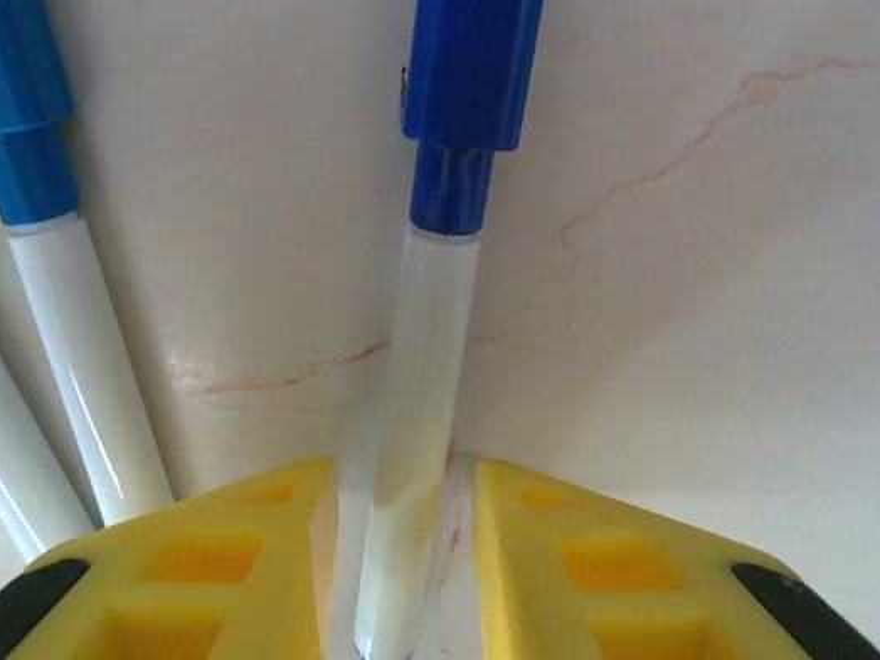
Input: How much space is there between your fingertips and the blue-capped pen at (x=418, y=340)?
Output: From the fingertips, the distance to the blue-capped pen at (x=418, y=340) comes to 0.9 in.
